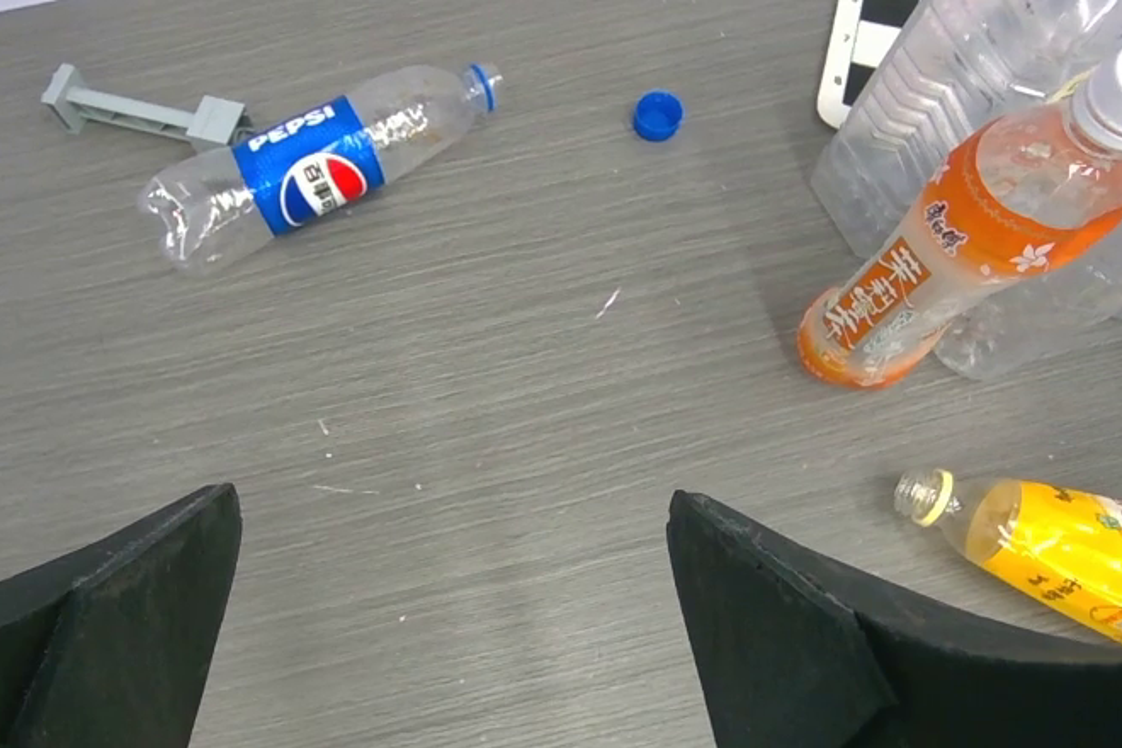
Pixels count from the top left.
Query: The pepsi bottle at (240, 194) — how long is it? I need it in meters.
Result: 0.226
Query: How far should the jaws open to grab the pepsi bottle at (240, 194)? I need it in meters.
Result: 0.058
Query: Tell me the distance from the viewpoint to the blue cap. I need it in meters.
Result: 0.482
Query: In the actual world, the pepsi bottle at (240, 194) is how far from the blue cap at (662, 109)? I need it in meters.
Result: 0.276
